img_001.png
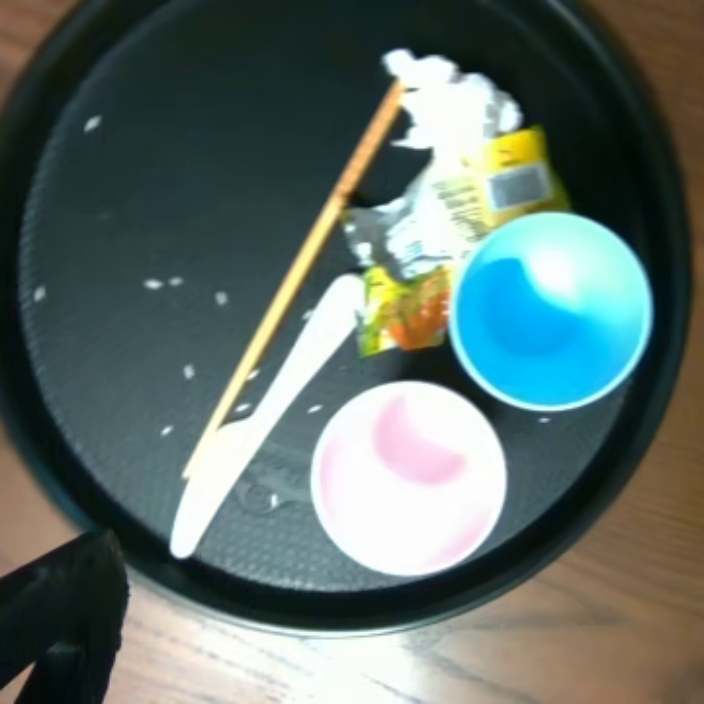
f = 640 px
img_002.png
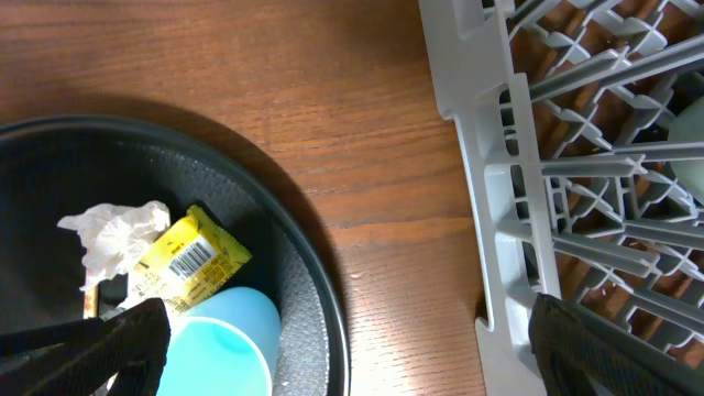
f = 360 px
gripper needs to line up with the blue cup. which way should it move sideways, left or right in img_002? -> Left
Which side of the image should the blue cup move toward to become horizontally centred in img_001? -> Left
